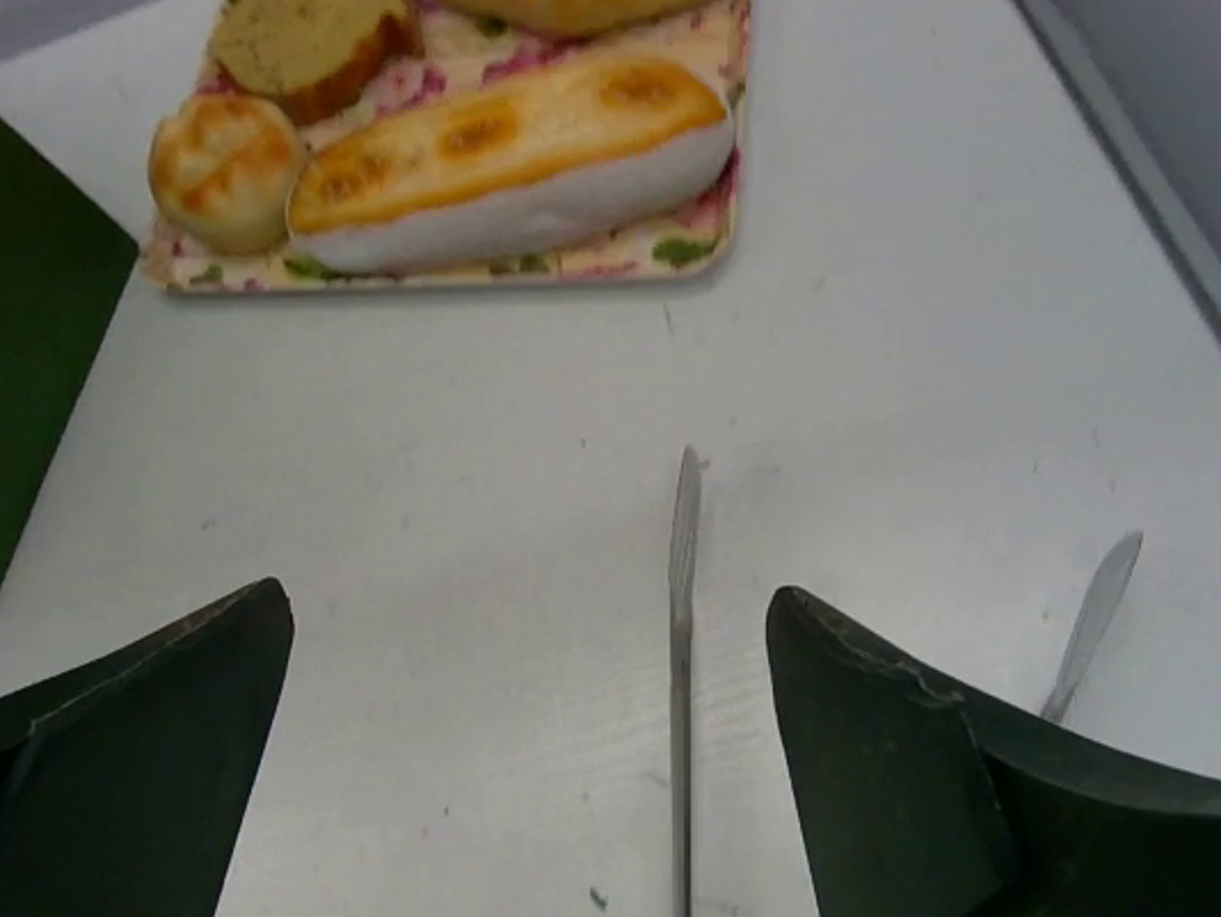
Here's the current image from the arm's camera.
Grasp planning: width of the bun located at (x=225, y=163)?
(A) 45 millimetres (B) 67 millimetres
(B) 67 millimetres
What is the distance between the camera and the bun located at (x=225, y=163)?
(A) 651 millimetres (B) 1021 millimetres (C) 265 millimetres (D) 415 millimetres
(D) 415 millimetres
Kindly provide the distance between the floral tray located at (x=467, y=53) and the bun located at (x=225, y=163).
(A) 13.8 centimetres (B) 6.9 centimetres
(A) 13.8 centimetres
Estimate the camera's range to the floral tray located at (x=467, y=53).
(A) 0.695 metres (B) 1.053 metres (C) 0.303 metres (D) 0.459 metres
(D) 0.459 metres
